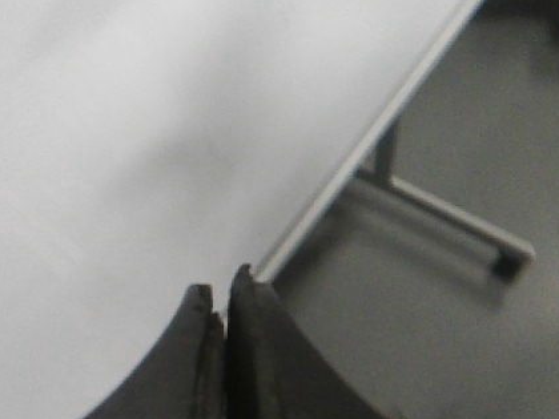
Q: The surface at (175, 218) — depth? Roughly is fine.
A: ~43cm
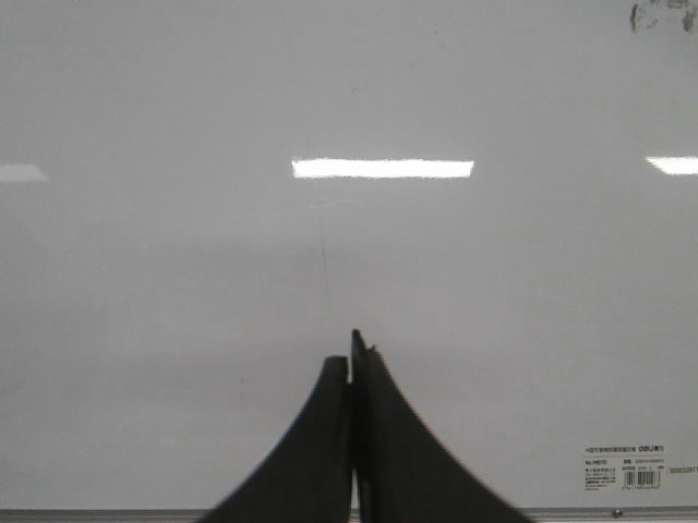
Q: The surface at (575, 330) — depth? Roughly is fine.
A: ~31cm
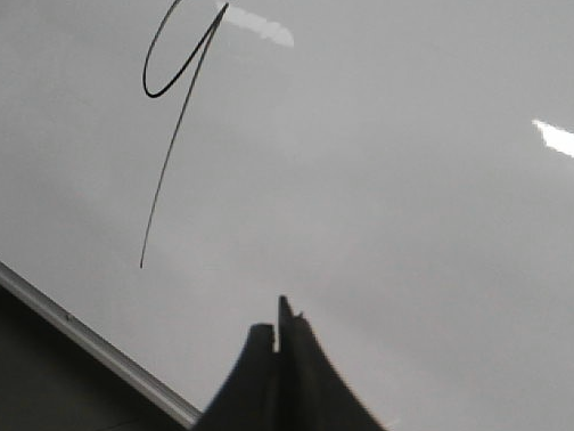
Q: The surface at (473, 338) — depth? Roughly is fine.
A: ~33cm
